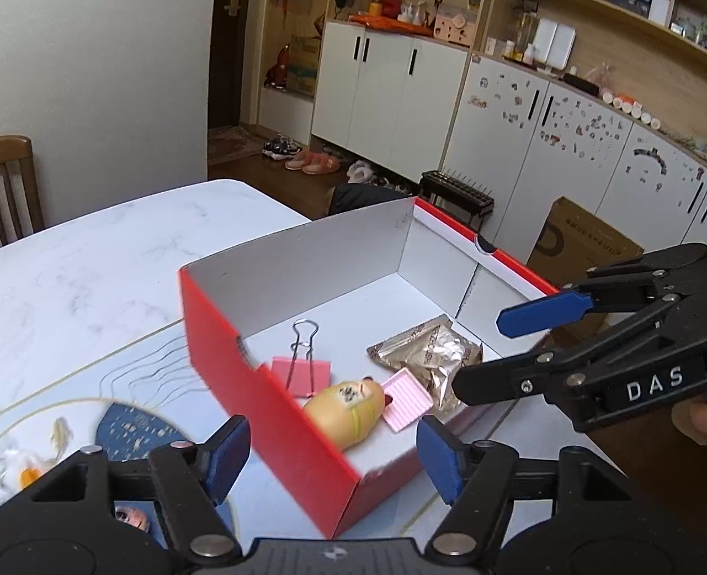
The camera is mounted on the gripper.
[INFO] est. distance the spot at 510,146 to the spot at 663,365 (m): 1.906
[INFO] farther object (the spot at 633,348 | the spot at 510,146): spot at 510,146
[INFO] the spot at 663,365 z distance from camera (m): 0.101
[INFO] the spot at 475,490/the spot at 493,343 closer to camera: spot at 475,490
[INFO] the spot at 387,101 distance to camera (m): 2.137
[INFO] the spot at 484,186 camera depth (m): 1.935
